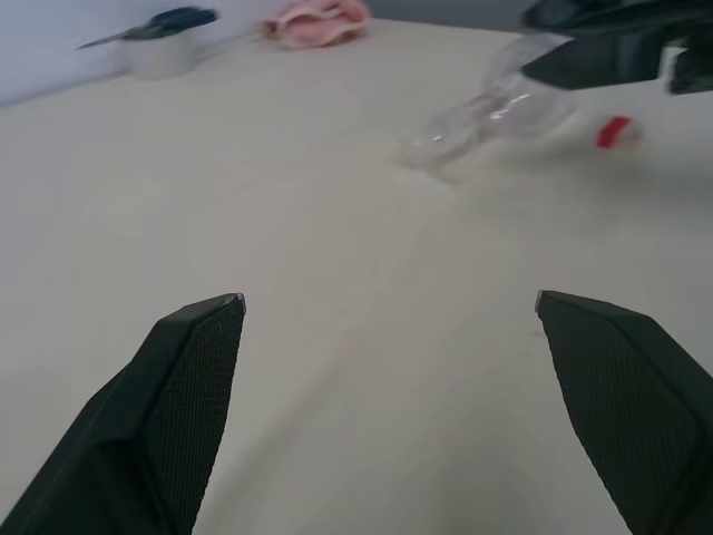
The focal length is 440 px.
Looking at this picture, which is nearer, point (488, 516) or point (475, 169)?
point (488, 516)

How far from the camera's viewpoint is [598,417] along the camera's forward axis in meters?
0.078

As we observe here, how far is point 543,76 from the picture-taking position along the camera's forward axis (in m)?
0.252

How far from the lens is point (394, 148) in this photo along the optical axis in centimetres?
34.7

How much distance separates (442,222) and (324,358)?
122 mm

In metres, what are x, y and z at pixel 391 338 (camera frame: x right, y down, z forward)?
(0.016, 0.032, 0.206)

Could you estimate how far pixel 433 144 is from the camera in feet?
1.134

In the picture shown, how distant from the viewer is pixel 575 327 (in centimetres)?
8.7

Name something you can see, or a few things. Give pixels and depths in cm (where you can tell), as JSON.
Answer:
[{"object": "small red cap", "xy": [613, 133], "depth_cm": 33.7}, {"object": "wine glass", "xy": [501, 110]}]

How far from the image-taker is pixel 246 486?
0.507ft

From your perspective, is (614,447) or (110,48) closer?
(614,447)

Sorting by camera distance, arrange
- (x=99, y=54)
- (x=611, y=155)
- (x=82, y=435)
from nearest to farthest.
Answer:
(x=82, y=435)
(x=611, y=155)
(x=99, y=54)

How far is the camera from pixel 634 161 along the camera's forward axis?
307mm

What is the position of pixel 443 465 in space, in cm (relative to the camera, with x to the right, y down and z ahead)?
(3.0, 6.7, 15.1)

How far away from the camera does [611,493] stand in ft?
0.243

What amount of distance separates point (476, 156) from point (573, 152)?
0.231 ft

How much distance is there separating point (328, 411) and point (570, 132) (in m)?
0.294

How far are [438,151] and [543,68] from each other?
3.97 inches
